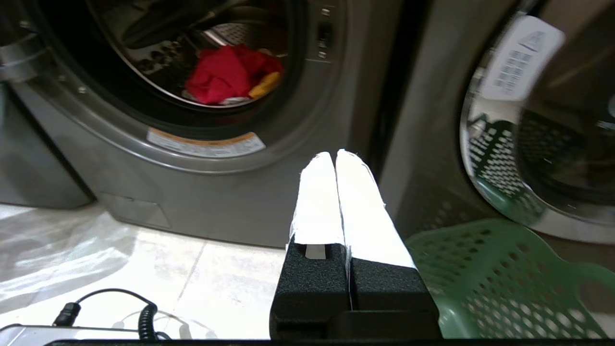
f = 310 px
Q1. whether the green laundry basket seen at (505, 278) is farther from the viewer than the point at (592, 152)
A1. yes

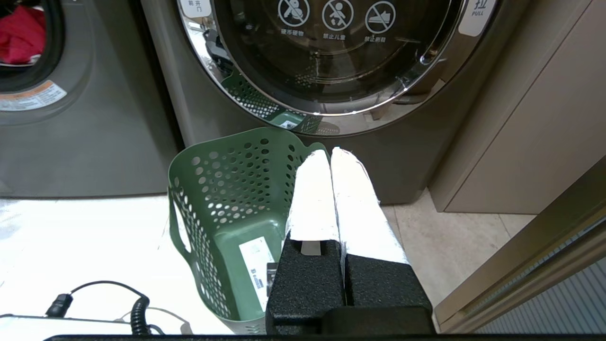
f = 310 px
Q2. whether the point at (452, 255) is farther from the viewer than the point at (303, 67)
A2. yes

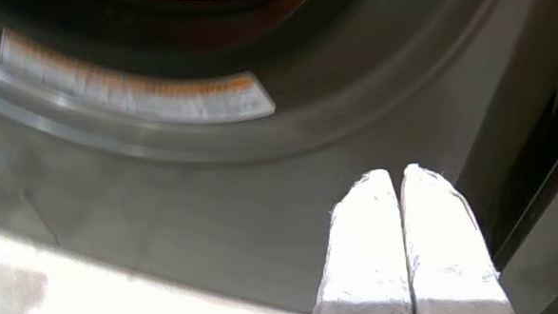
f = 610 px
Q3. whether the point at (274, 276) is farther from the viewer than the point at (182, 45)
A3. yes

